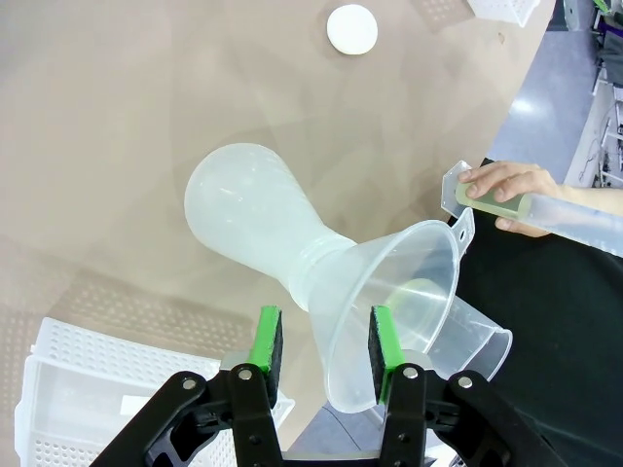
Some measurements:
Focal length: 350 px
Query: In this picture, how far from the camera is the point at (372, 74)?
Result: I'd say 0.343m.
Query: Based on this photo, what's the distance between the point at (553, 267) and the point at (548, 224)?
Result: roughly 0.180m
Query: Please tell me the depth of the point at (216, 246) as seen from the camera.
Result: Close to 0.286m.
